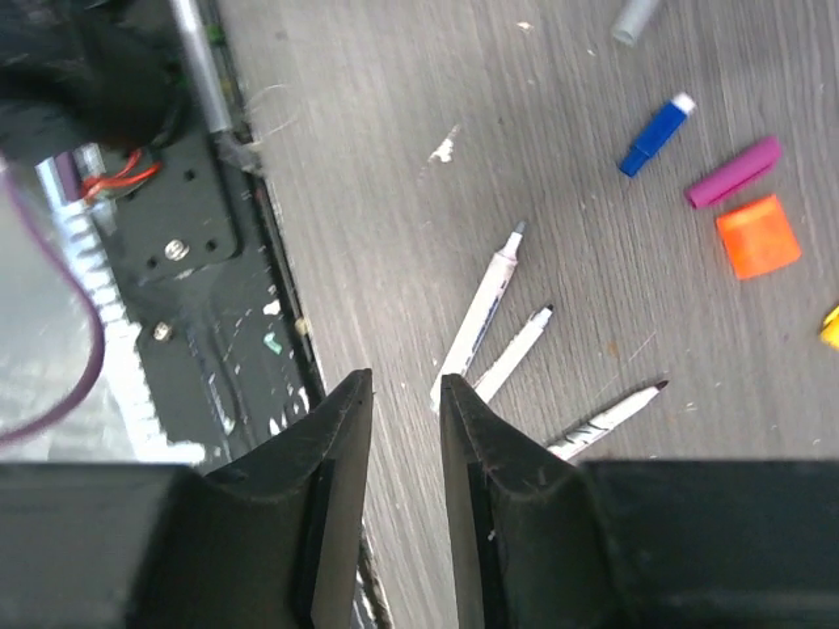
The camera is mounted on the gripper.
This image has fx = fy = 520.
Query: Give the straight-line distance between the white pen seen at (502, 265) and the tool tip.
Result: It measures 132 mm.
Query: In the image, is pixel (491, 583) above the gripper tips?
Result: No.
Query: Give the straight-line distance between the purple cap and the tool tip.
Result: It measures 201 mm.
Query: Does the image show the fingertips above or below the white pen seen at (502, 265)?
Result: In the image, the fingertips are below the white pen seen at (502, 265).
